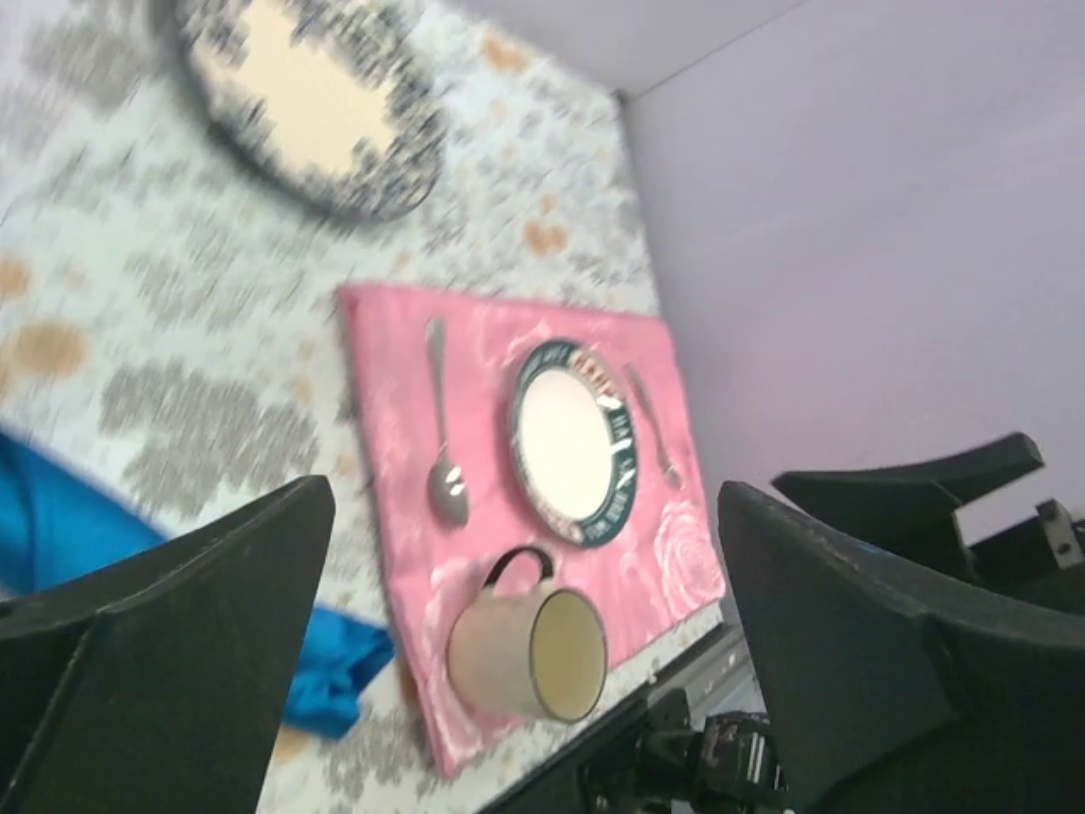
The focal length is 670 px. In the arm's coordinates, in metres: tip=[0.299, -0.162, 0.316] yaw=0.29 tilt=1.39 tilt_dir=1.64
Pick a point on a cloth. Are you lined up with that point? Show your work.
Cloth: pixel (61, 529)
Where the gripper would land if lowered straight down: (70, 600)
Offset right in the picture ≈ -0.023 m
Offset up in the picture ≈ 0.024 m
Picture right, in the arm's axes = (cos(yaw), sin(yaw)) = (cos(0.29), sin(0.29)) = (0.958, 0.286)
Picture up, in the arm's axes = (-sin(yaw), cos(yaw)) = (-0.286, 0.958)
Move = offset right * picture right + offset up * picture up = -0.023 * (0.958, 0.286) + 0.024 * (-0.286, 0.958) = (-0.029, 0.016) m
Goal = tip + move = (0.299, -0.162) + (-0.029, 0.016) = (0.270, -0.146) m
Distance to move = sqrt((-0.029)^2 + 0.016^2) = 0.033 m
Lined up (within 0.02 m)? 0.033 >= 0.02, so no
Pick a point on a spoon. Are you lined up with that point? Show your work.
Spoon: pixel (446, 487)
Where the gripper would land if lowered straight down: (70, 600)
Offset right in the picture ≈ 0.227 m
Offset up in the picture ≈ 0.109 m
Picture right, in the arm's axes = (cos(yaw), sin(yaw)) = (cos(0.29), sin(0.29)) = (0.958, 0.286)
Picture up, in the arm's axes = (-sin(yaw), cos(yaw)) = (-0.286, 0.958)
Move = offset right * picture right + offset up * picture up = 0.227 * (0.958, 0.286) + 0.109 * (-0.286, 0.958) = (0.186, 0.169) m
Goal = tip + move = (0.299, -0.162) + (0.186, 0.169) = (0.485, 0.007) m
Distance to move = sqrt(0.186^2 + 0.169^2) = 0.251 m
Lined up (within 0.02 m)? 0.251 >= 0.02, so no
